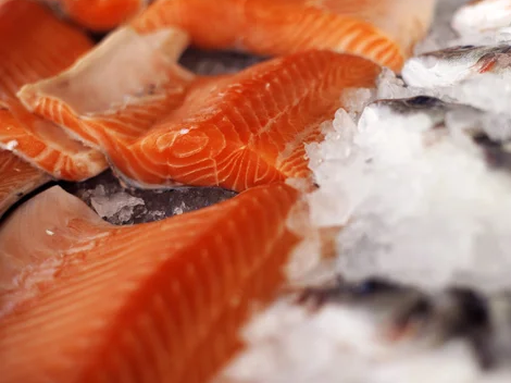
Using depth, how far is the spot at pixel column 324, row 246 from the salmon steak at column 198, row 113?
roughly 0.133 meters
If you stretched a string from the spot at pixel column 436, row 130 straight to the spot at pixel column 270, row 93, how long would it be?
Roughly 0.126 meters.
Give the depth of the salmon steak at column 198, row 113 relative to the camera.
Roughly 0.507 meters.
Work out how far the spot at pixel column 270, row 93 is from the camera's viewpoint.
Roughly 0.515 meters from the viewpoint.
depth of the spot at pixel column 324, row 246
0.424 meters, roughly.
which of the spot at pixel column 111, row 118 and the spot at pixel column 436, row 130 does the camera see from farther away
I'd go with the spot at pixel column 111, row 118.
